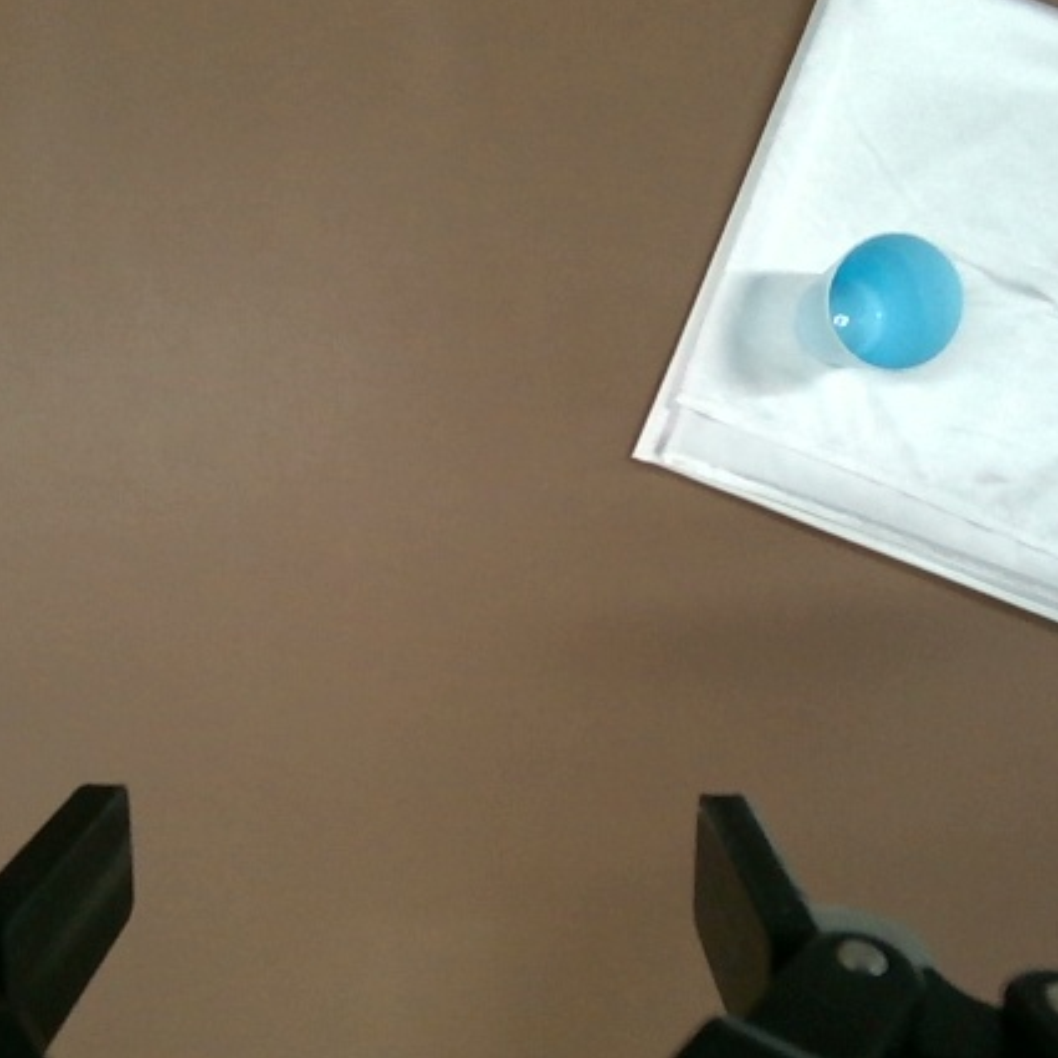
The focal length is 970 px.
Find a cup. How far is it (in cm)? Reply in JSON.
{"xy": [884, 307], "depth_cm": 54.5}
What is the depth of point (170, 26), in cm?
60.5
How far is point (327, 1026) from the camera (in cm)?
62.5
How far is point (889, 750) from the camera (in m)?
0.616
